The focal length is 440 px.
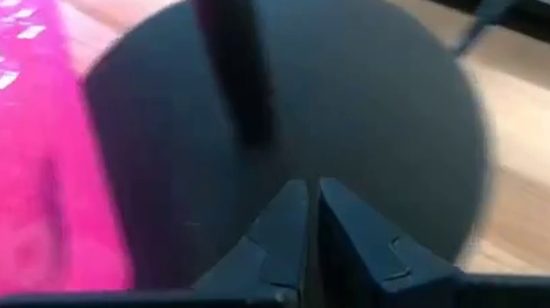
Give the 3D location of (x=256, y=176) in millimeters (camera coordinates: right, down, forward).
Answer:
(-6, 7, 145)

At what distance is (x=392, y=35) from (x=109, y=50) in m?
0.12

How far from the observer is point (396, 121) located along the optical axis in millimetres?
151

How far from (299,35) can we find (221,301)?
6.05 inches

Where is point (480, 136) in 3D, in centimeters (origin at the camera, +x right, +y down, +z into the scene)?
(6.9, -0.6, 14.7)

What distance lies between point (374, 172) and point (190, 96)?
0.07m

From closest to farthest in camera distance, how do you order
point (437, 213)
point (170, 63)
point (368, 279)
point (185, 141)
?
point (368, 279) < point (437, 213) < point (185, 141) < point (170, 63)

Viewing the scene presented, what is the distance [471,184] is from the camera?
0.451ft

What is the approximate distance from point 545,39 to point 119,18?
0.698ft

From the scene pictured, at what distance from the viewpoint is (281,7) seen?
18.6 cm

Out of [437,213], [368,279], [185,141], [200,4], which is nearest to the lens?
[368,279]

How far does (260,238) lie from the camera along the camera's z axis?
0.243 feet

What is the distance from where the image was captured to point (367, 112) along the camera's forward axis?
0.505 ft

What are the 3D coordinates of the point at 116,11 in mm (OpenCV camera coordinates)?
(-89, -80, 238)

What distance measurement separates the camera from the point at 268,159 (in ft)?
0.49

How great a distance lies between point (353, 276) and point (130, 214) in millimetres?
95

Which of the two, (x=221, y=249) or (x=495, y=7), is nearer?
(x=221, y=249)

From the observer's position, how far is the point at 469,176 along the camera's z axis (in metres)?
0.14

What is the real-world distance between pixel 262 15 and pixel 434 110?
3.24 inches

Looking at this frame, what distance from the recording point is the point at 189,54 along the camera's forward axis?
0.18 meters

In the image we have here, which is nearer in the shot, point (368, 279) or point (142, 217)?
point (368, 279)

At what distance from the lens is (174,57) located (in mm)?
178

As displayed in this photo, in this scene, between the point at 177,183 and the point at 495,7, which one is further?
the point at 495,7
